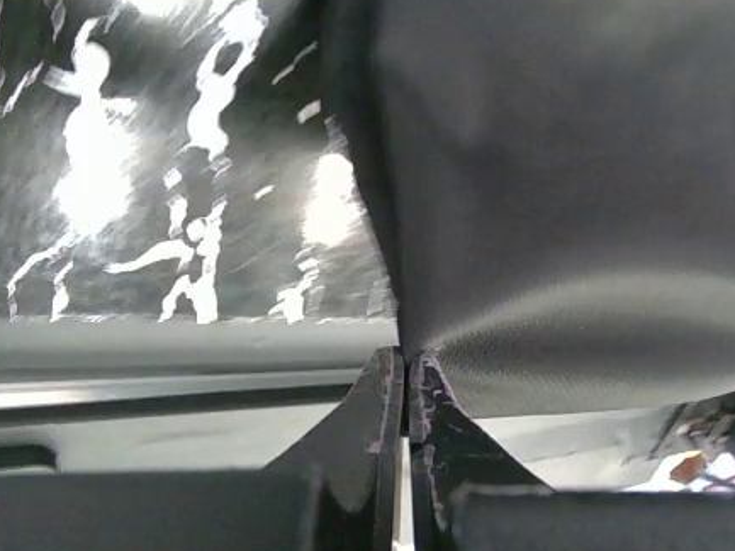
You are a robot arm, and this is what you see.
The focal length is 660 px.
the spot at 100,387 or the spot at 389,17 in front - The spot at 389,17.
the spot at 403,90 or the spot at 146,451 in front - The spot at 403,90.
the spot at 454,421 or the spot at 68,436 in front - The spot at 454,421.
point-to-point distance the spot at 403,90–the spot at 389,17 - 22 mm.
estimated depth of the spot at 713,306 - 228 mm.
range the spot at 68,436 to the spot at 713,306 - 233 mm.
